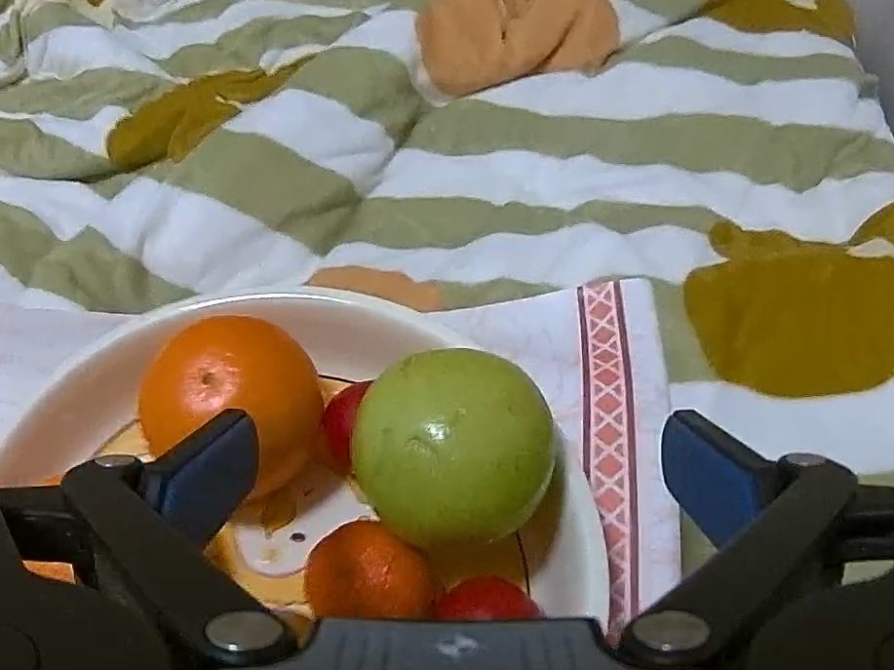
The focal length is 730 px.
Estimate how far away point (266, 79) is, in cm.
72.8
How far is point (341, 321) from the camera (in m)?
0.246
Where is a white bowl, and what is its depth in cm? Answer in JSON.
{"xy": [355, 336], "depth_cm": 24.6}
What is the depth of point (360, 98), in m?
0.647
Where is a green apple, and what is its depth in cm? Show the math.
Pixel: (452, 433)
Edges: (352, 459), (556, 433)
Size in pixels = √((556 − 352)² + (459 − 433)²) = 206 px
Real size ≈ 5.4 cm
Depth = focal length × real size ÷ size in pixels = 730 × 5.4 ÷ 206 = 19.1 cm
